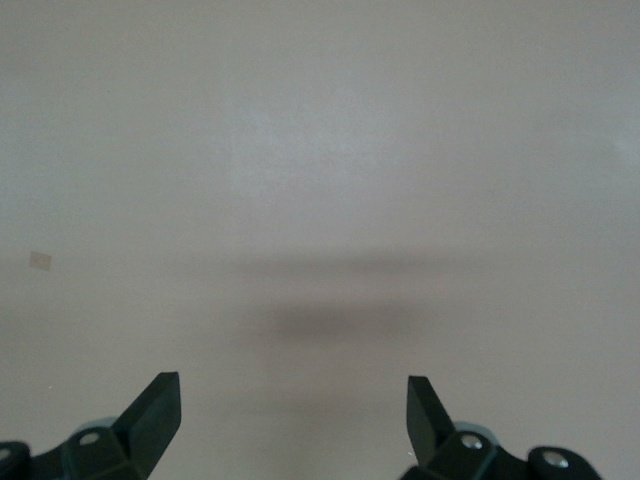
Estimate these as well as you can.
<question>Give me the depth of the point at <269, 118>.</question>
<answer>21.0 inches</answer>
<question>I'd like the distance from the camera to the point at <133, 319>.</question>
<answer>22.3 inches</answer>
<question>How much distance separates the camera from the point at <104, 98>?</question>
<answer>20.8 inches</answer>
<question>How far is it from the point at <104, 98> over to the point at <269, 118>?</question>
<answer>9.0 inches</answer>
